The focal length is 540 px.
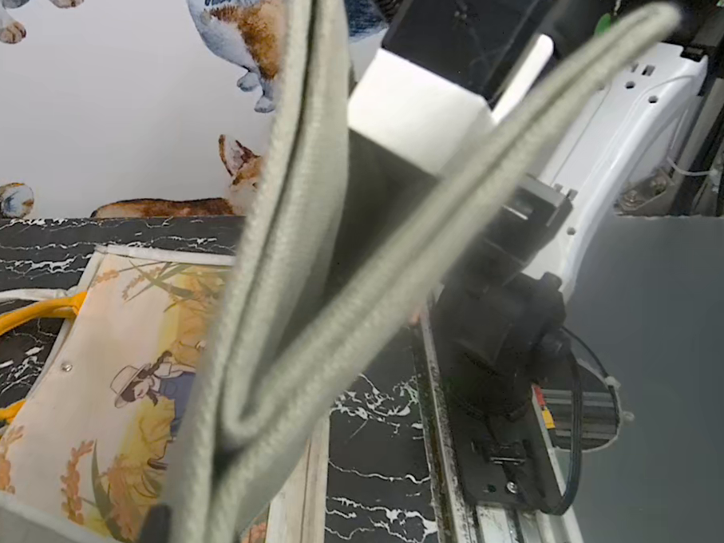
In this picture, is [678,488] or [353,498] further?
[678,488]

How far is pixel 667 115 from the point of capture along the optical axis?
477 millimetres

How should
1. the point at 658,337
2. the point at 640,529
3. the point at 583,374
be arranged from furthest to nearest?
1. the point at 658,337
2. the point at 583,374
3. the point at 640,529

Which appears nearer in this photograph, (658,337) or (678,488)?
(678,488)

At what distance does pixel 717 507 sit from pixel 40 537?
1.700 feet

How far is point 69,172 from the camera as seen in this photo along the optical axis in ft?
2.363

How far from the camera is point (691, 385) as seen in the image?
599mm

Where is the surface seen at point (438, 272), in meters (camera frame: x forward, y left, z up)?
(0.107, -0.012, 0.000)

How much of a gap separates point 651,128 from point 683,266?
0.918 feet

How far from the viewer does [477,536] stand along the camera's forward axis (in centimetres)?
48.7

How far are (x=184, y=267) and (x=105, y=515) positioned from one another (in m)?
0.266

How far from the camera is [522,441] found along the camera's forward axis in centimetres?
53.1

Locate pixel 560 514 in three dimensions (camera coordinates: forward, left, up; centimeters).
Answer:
(47.4, -13.3, -16.6)

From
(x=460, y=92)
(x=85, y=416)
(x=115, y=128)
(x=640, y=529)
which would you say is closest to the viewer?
(x=460, y=92)

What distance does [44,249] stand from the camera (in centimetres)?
66.8

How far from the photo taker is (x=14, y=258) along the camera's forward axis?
655 millimetres

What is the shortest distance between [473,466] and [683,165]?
1.437ft

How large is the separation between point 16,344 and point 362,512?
417 millimetres

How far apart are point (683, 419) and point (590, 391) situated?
2.63 inches

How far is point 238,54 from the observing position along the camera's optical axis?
638mm

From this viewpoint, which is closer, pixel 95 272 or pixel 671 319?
pixel 95 272

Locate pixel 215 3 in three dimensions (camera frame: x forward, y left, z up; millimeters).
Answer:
(596, 171, 297)

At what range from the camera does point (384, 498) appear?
49.3 centimetres
